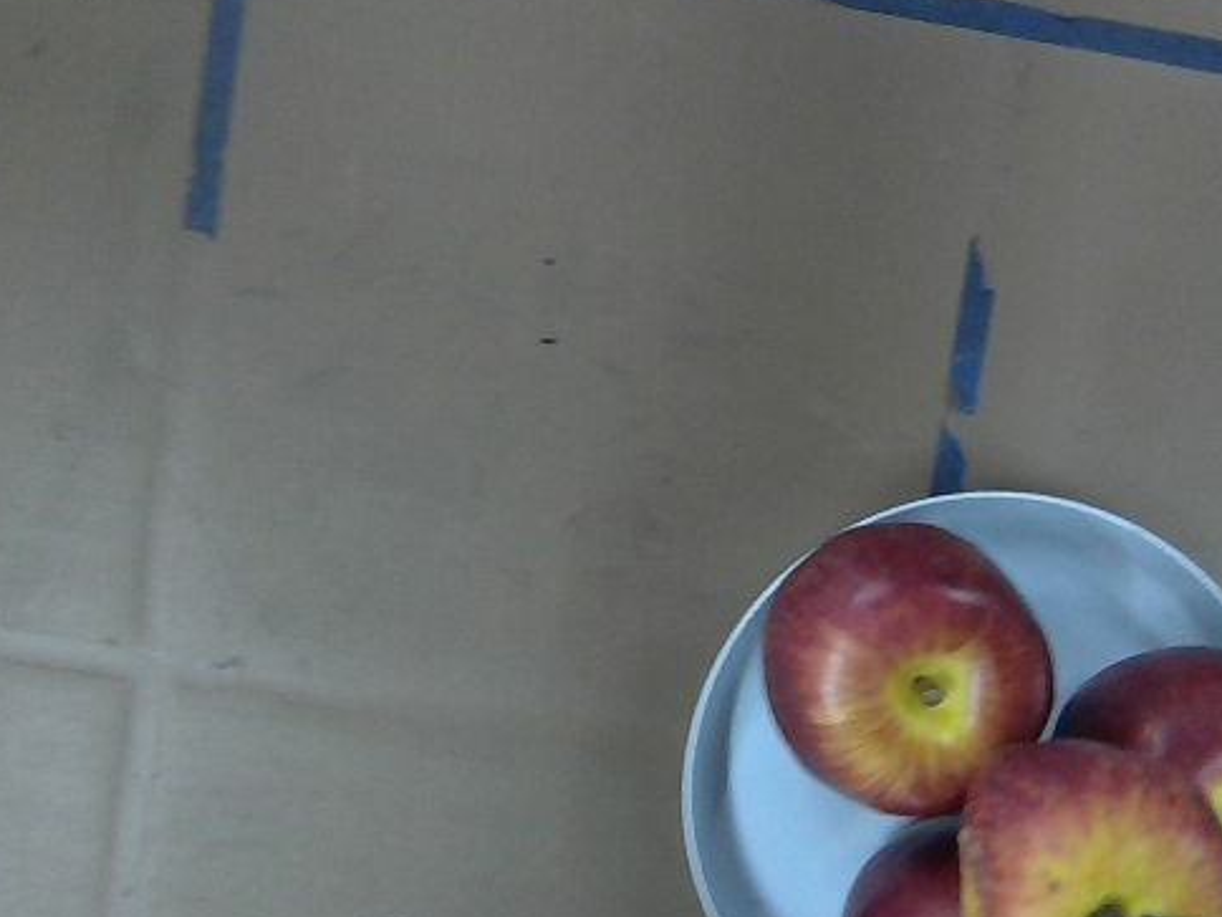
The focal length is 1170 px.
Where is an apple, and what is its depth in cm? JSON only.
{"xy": [905, 653], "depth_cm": 29.1}
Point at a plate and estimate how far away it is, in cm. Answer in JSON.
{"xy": [781, 845], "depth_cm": 35.8}
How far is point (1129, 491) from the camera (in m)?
0.36
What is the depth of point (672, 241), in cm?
35.6
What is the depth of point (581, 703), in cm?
36.5
